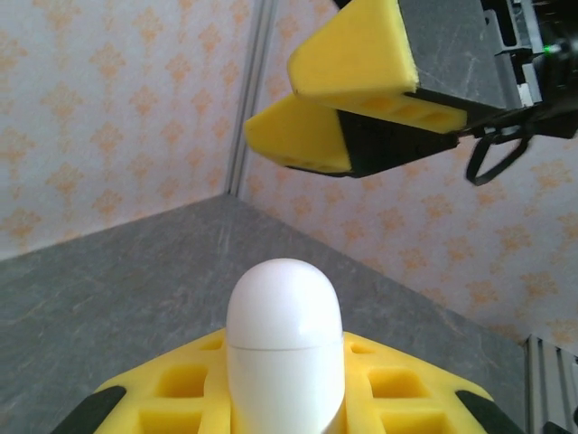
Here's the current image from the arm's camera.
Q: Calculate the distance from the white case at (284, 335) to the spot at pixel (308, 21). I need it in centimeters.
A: 79.9 centimetres
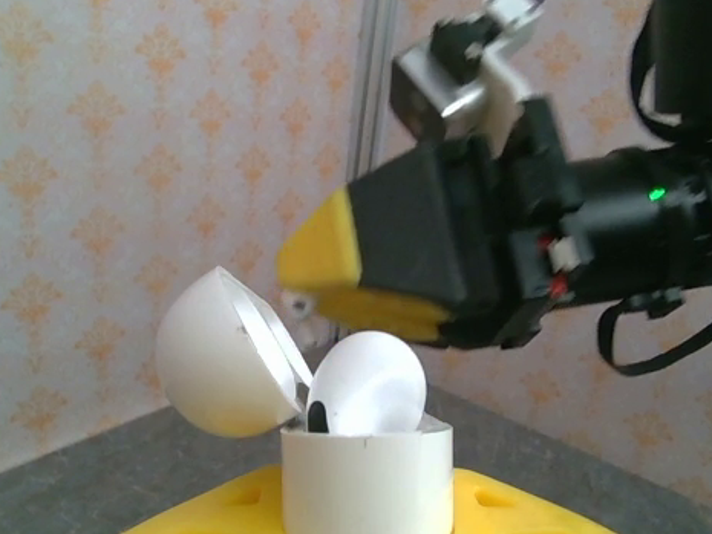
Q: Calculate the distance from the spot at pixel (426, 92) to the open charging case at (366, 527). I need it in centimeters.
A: 20.4 centimetres
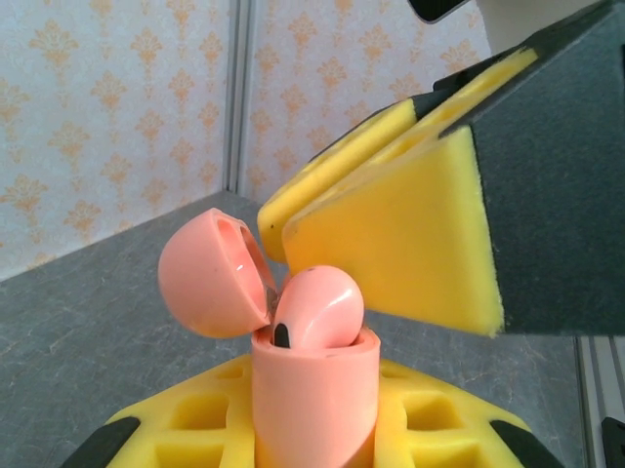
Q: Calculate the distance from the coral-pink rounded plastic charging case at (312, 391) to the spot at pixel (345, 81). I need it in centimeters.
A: 70.2 centimetres
